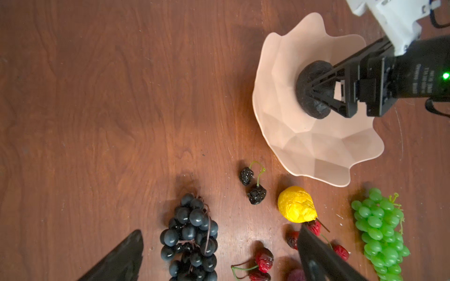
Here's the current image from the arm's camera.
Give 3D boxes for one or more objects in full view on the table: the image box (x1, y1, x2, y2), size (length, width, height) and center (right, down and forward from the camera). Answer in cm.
- red berry: [255, 248, 274, 273], [2.9, 2.1, 2.5], [6.3, 18.2, 25.8] cm

